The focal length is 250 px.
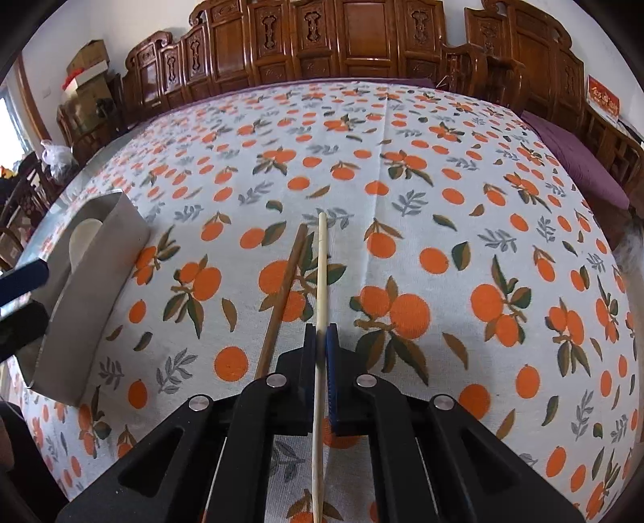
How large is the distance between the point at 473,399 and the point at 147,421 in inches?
7.73

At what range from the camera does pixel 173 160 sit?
306 mm

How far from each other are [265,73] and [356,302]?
1.31 m

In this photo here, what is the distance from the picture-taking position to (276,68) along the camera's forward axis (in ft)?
2.95

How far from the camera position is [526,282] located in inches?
5.24

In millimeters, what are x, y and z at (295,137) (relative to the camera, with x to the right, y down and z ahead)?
(-32, -166, 274)

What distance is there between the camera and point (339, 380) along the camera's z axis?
8.1 centimetres

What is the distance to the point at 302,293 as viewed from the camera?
151 mm

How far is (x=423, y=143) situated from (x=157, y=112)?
6.007 feet

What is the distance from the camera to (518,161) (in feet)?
0.72

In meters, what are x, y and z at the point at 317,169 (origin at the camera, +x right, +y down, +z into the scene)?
(-0.003, -0.098, 0.226)

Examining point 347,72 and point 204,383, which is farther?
point 347,72

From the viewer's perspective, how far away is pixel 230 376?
4.96 inches

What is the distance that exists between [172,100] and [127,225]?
1611mm

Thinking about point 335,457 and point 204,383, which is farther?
point 204,383

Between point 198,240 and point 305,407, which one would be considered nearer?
point 305,407

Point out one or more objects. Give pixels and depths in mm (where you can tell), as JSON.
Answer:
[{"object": "brown chopstick", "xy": [283, 290], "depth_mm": 154}, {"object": "pale chopstick", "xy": [321, 274], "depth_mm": 153}, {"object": "plastic bag", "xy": [56, 155]}]

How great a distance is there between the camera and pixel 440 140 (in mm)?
246
